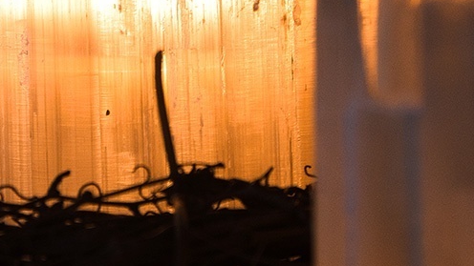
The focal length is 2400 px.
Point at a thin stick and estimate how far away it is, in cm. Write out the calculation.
Position in the image: (165, 118)
Opposite edges: (156, 52), (174, 180)
Size in pixels = √((174 - 156)² + (180 - 52)²) = 129 px
Actual size ≈ 2.5 cm
Depth = focal length · actual size / size in pixels = 2400 · 2.5 / 129 = 46.5 cm
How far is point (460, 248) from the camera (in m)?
0.366
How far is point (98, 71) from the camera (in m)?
0.467
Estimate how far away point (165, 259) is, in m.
0.425
